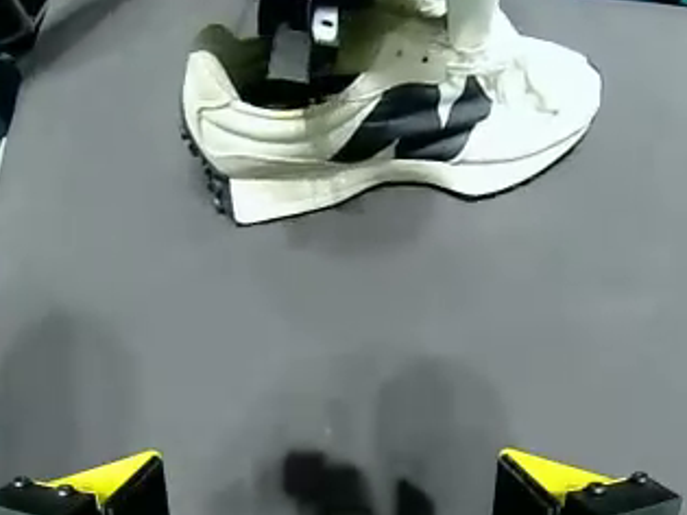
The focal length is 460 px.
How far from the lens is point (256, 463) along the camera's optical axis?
0.24 meters

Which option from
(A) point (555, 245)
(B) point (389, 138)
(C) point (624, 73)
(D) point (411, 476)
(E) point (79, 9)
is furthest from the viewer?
(E) point (79, 9)

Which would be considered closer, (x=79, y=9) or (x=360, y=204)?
(x=360, y=204)

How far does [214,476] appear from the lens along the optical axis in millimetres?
235

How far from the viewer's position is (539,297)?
0.27m

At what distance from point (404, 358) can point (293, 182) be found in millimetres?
125

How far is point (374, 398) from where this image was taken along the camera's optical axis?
0.25m

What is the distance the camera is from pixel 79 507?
0.208 feet

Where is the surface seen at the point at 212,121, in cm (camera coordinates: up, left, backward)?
(7.4, 6.9, -23.3)

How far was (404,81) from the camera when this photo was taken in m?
0.23

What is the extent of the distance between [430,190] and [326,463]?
18.6 centimetres

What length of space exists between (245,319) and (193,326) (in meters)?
0.03

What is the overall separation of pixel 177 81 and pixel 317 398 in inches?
11.49

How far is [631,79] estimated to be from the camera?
0.35m

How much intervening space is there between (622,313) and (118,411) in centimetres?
33.0

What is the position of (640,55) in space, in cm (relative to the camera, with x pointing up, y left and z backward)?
(21.3, -30.2, -37.0)

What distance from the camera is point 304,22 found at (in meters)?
0.18

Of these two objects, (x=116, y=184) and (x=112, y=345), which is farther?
(x=116, y=184)

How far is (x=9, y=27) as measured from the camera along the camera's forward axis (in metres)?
1.35

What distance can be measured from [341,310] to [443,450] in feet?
0.33

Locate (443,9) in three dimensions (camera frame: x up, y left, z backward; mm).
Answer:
(150, -61, -247)

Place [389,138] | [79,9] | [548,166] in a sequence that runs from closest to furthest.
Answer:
1. [389,138]
2. [548,166]
3. [79,9]

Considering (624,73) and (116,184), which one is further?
(624,73)
